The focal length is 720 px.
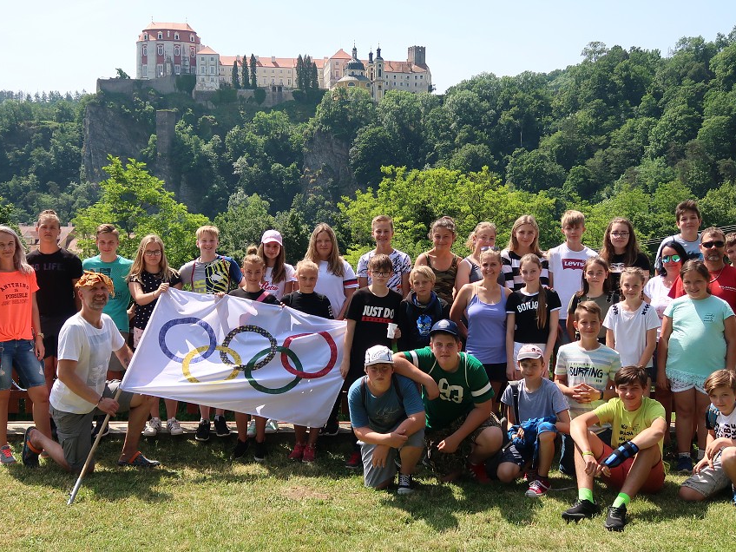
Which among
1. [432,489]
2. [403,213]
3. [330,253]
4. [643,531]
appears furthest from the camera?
[403,213]

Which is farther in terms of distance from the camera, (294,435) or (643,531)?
(294,435)

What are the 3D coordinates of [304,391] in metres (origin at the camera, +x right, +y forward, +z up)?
(-0.59, 6.68, -1.08)

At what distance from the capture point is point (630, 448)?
525cm

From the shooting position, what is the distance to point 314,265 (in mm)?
6726

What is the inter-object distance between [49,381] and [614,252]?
569 centimetres

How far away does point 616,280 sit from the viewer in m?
6.55

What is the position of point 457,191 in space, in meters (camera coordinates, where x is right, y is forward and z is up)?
(5.87, 46.83, 5.52)

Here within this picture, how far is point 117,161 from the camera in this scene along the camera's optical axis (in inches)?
1649

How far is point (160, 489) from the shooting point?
585 centimetres

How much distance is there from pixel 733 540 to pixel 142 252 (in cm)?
553

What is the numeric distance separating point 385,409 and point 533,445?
1.24 meters

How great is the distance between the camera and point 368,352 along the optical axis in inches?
222

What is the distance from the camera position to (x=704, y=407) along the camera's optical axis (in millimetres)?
6204

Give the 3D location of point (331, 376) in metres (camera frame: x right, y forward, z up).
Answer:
(-0.34, 6.76, -0.94)

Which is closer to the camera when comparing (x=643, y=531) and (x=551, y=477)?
(x=643, y=531)

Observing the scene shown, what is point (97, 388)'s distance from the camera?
616cm

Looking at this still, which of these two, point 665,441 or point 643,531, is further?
point 665,441

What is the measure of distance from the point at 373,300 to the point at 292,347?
3.20 feet

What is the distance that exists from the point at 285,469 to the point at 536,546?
248cm

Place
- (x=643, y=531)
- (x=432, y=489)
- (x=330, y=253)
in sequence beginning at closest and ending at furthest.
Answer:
1. (x=643, y=531)
2. (x=432, y=489)
3. (x=330, y=253)

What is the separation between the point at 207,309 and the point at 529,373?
3.10m

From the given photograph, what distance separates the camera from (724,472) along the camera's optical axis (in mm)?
5379
